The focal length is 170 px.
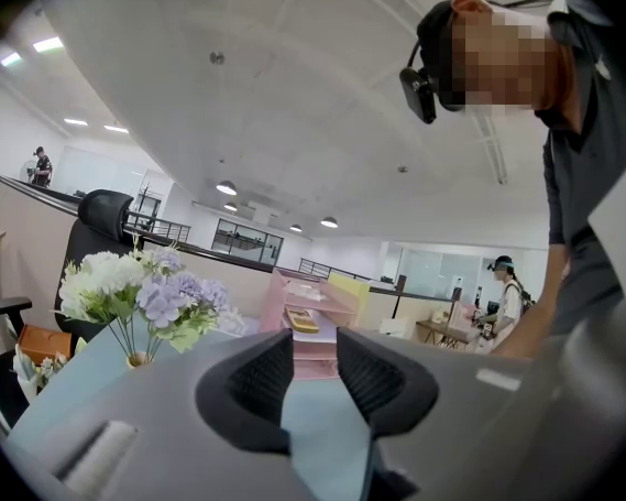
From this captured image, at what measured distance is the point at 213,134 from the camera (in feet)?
10.712

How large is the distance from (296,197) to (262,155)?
2.290 meters

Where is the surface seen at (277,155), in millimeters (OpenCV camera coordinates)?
(-926, -2502, 3951)

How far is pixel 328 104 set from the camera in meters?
2.221

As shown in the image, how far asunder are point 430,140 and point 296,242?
21.430 feet

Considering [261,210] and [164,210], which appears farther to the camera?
[261,210]

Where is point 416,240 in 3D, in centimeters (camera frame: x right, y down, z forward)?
(245.0, -23.2, 354.5)

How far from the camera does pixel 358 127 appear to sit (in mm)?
2555

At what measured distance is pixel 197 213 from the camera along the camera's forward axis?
6328 mm

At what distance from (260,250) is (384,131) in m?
6.513

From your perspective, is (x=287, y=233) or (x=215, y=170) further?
(x=287, y=233)

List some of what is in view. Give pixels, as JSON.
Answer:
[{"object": "flower vase", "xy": [146, 295]}]

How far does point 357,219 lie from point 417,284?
9.805ft

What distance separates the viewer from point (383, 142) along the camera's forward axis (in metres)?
2.729

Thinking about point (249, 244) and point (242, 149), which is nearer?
point (242, 149)

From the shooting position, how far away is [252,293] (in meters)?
0.789

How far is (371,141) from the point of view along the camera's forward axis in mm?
2795

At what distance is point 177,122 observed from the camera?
2.193 metres
